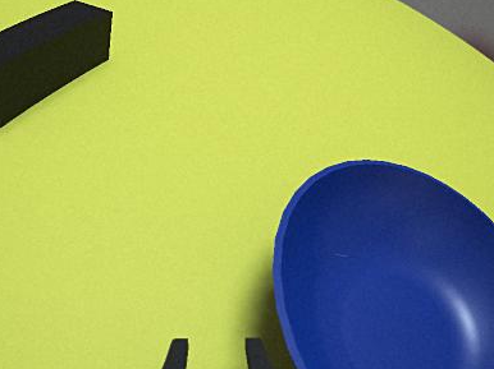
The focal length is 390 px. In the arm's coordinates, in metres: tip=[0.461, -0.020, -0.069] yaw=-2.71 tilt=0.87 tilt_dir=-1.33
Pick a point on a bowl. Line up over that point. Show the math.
Bowl: pixel (415, 327)
Going straight down, the gripper lands at: (202, 364)
Offset right in the picture ~ 0.105 m
Offset up in the picture ~ 0.018 m
Picture right, in the arm's axes = (cos(yaw), sin(yaw)) = (cos(-2.71), sin(-2.71)) = (-0.908, -0.418)
Picture up, in the arm's axes = (-sin(yaw), cos(yaw)) = (0.418, -0.908)
Move = offset right * picture right + offset up * picture up = 0.105 * (-0.908, -0.418) + 0.018 * (0.418, -0.908) = (-0.088, -0.060) m
New position = tip + move = (0.461, -0.020) + (-0.088, -0.060) = (0.373, -0.080) m
Length of the move = sqrt((-0.088)**2 + (-0.060)**2) = 0.107 m
Already lined up (within 0.02 m)? 0.107 >= 0.02, so no
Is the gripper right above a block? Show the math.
Block: pixel (32, 60)
Going straight down, the gripper lands at: (202, 364)
Offset right in the picture ~ -0.109 m
Offset up in the picture ~ 0.146 m
Picture right, in the arm's axes = (cos(yaw), sin(yaw)) = (cos(-2.71), sin(-2.71)) = (-0.908, -0.418)
Picture up, in the arm's axes = (-sin(yaw), cos(yaw)) = (0.418, -0.908)
Move = offset right * picture right + offset up * picture up = -0.109 * (-0.908, -0.418) + 0.146 * (0.418, -0.908) = (0.160, -0.087) m
New position = tip + move = (0.461, -0.020) + (0.160, -0.087) = (0.621, -0.107) m
Length of the move = sqrt(0.160**2 + (-0.087)**2) = 0.182 m
Lined up (within 0.02 m)? 0.182 >= 0.02, so no
